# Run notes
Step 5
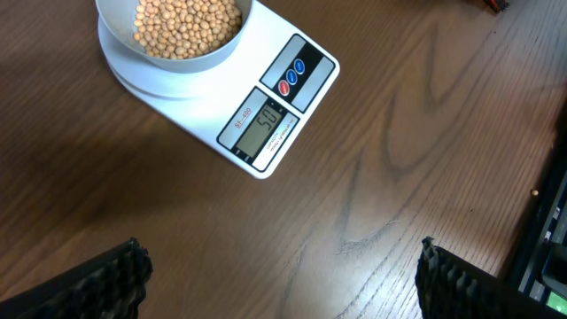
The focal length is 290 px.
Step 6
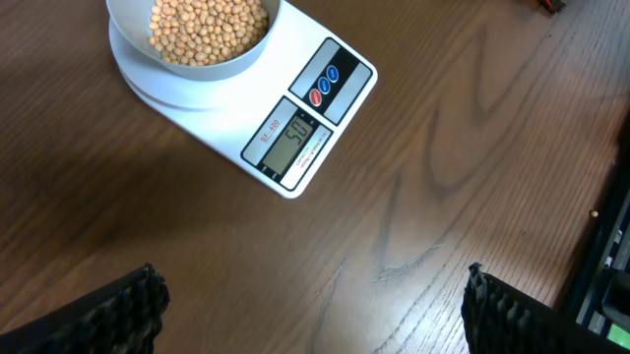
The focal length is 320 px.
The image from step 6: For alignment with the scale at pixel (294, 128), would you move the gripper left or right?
left
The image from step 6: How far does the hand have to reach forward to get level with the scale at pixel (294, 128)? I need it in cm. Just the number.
20.2
